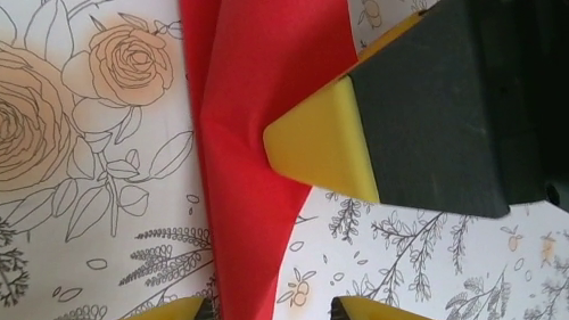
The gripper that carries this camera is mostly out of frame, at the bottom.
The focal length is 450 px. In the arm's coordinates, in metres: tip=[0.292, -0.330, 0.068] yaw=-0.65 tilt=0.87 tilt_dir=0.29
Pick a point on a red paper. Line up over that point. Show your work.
Red paper: pixel (281, 32)
Spot straight below the gripper: (176, 297)
Error right in the image ≈ 0.019 m
Error up in the image ≈ 0.080 m
Image right, in the arm's axes = (cos(yaw), sin(yaw)) = (cos(-0.65), sin(-0.65)) = (0.796, -0.605)
Image up, in the arm's axes = (-sin(yaw), cos(yaw)) = (0.605, 0.796)
Move = error right × image right + error up × image up = 0.019 × (0.796, -0.605) + 0.080 × (0.605, 0.796) = (0.064, 0.052) m
Target = tip + move = (0.292, -0.330) + (0.064, 0.052) = (0.356, -0.278) m
Length of the move = √(0.064² + 0.052²) = 0.082 m
Lined up already (within 0.02 m)? 0.082 ≥ 0.02, so no
